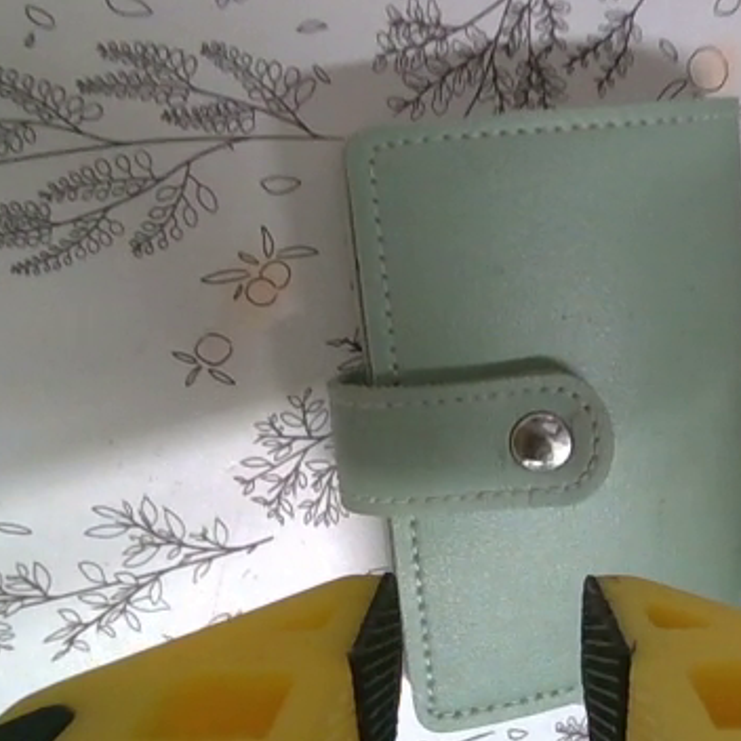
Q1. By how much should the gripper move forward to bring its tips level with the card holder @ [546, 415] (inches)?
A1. ~1.7 inches

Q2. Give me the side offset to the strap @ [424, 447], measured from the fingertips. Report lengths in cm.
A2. 1.0 centimeters left

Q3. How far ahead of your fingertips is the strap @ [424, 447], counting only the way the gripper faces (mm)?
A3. ~40 millimeters

